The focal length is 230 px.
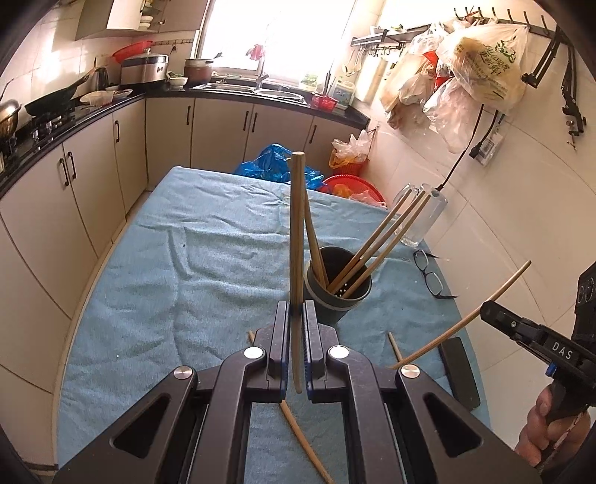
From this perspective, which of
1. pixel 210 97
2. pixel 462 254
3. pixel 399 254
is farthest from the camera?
pixel 210 97

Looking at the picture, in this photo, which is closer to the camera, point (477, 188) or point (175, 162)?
point (477, 188)

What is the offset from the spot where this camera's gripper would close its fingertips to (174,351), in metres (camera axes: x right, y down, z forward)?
(-0.150, 0.093, 0.102)

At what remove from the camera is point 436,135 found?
68.2cm

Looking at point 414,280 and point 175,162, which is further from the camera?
point 175,162

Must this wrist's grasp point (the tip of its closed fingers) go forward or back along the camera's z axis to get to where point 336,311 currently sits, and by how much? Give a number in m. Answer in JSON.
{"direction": "forward", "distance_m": 0.129}

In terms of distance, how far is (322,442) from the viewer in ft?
0.66

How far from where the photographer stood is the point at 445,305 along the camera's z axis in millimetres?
425

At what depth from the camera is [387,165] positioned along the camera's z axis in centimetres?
102.3

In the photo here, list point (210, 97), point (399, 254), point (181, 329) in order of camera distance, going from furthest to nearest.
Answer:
1. point (210, 97)
2. point (399, 254)
3. point (181, 329)

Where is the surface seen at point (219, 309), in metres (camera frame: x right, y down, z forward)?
(-0.106, 0.085, 0.295)

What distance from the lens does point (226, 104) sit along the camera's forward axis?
1122 millimetres

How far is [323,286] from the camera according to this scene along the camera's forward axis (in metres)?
0.27

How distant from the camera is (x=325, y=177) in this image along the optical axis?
4.963 ft

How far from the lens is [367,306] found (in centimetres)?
37.1

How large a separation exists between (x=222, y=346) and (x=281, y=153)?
2.679 feet

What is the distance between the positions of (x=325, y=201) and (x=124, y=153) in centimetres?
124.2

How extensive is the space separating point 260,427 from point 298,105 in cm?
143.4

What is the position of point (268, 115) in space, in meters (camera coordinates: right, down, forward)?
(-0.168, -0.795, 1.204)

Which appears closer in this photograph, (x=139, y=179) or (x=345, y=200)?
(x=345, y=200)

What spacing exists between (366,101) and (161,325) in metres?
1.61

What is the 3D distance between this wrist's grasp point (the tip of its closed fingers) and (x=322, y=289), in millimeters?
121

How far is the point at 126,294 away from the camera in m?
0.26

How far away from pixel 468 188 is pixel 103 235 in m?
1.67

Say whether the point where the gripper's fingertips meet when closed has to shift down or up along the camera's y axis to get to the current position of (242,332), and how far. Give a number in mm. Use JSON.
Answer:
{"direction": "down", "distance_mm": 76}

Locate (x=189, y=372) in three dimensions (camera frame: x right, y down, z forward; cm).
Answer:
(-3.7, 4.4, 6.6)

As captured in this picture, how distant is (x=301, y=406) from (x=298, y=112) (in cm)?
140.1
